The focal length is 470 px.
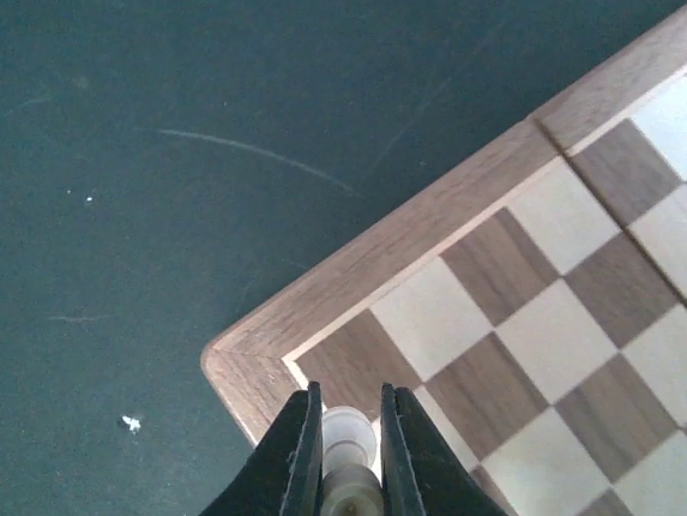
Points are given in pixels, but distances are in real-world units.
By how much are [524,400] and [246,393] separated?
0.298ft

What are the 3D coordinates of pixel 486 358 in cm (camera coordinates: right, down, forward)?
(4.7, 3.3, 15.6)

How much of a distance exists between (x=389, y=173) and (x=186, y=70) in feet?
0.32

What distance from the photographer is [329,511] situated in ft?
0.25

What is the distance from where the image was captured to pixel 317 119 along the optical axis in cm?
19.3

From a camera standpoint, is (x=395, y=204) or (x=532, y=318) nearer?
(x=532, y=318)

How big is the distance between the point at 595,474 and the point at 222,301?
5.56 inches

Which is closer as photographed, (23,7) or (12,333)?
(12,333)

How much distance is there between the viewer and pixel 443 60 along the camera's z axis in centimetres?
19.8

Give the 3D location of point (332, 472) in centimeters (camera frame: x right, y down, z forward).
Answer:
(-0.2, 3.8, 8.5)

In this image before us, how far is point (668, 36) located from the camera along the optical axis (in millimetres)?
175

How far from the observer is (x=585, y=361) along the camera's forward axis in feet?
0.51

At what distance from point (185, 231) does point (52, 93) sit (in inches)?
3.32

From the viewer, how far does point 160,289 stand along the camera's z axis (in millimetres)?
181

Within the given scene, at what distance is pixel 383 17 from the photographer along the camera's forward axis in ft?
0.66

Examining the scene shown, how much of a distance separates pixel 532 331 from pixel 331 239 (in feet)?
0.26

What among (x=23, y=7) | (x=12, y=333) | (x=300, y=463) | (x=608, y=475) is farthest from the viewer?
(x=23, y=7)

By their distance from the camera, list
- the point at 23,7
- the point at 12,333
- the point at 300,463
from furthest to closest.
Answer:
the point at 23,7
the point at 12,333
the point at 300,463

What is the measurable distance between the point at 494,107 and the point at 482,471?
140 mm

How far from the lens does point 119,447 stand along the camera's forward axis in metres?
0.17

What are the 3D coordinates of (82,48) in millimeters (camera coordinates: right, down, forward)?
(-112, -90, 196)

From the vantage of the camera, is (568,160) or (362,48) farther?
(362,48)

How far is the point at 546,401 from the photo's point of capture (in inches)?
6.08
